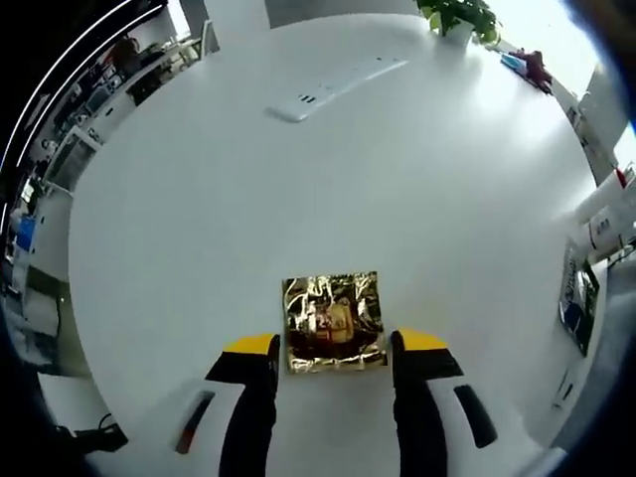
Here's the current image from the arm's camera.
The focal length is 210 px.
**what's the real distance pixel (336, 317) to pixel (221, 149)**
In the real scene, pixel (336, 317) and pixel (221, 149) are separated by 19.9 centimetres, point to point.

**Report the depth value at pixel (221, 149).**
The camera is separated from pixel (221, 149) by 19.3 centimetres.

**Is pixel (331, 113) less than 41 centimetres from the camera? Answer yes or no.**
Yes

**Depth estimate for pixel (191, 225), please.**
In this image, the depth of pixel (191, 225) is roughly 16.1 centimetres.

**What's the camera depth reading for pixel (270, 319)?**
Measured from the camera, pixel (270, 319) is 12.8 centimetres away.

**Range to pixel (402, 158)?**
In this image, the depth of pixel (402, 158) is roughly 16.8 centimetres.

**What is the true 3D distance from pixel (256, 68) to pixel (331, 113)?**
Straight-line distance, pixel (256, 68) to pixel (331, 113): 24.1 centimetres.

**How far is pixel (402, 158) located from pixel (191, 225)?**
A straight line from pixel (402, 158) to pixel (191, 225) would be 19.8 centimetres long.

